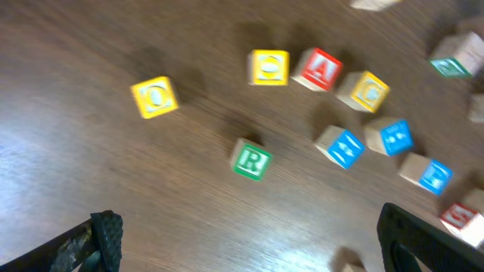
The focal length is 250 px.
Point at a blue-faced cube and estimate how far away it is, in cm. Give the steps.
Position in the image: (422, 170)
Edge pixels: (419, 185), (432, 159)
Size in pixels = √((432 - 419)² + (185 - 159)²) = 29 px
Real size ≈ 3.1 cm
Distance = focal length · real size / size in pixels = 250 · 3.1 / 29 = 26.7 cm
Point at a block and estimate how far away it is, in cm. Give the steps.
Position in the image: (318, 68)
Edge pixels: (299, 60), (335, 80)
Size in pixels = √((335 - 299)² + (80 - 60)²) = 41 px
Real size ≈ 4.0 cm
Distance = focal length · real size / size in pixels = 250 · 4.0 / 41 = 24.4 cm
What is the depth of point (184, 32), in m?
0.237
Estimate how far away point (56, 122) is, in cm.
23.6
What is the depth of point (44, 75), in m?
0.227
